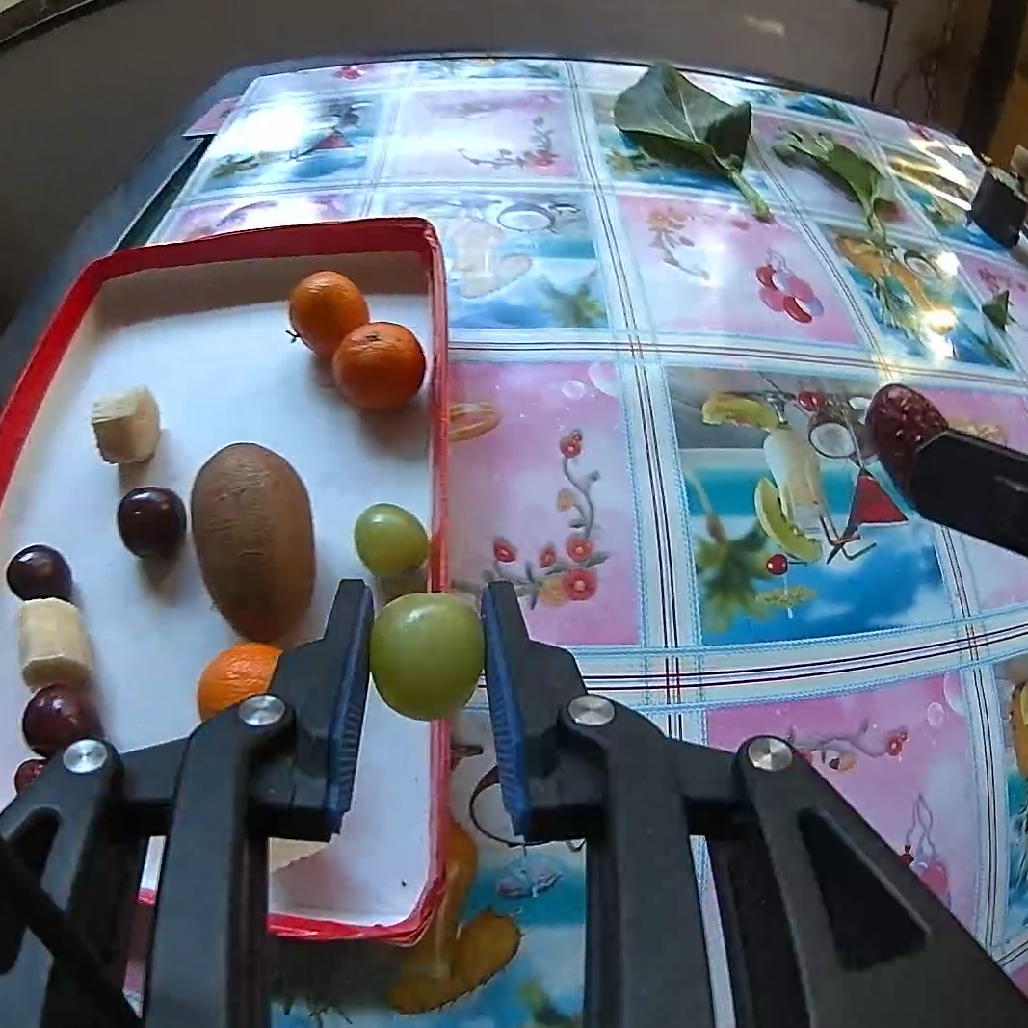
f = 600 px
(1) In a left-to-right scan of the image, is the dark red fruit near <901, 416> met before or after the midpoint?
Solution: after
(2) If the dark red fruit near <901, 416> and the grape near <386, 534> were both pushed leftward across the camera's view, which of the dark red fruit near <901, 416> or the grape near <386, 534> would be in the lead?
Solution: the grape
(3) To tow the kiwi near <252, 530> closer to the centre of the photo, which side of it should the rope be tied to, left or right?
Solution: right
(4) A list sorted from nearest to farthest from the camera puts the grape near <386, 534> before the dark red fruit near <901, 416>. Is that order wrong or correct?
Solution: wrong
